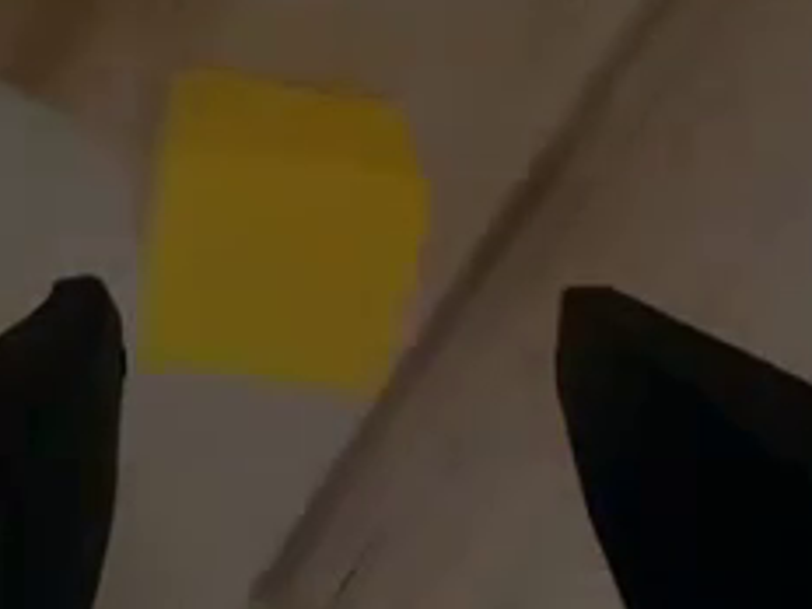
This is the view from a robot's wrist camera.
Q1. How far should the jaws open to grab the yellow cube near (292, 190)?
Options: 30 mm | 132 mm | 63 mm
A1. 30 mm

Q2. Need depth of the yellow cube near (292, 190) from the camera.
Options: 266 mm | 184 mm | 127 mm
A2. 127 mm

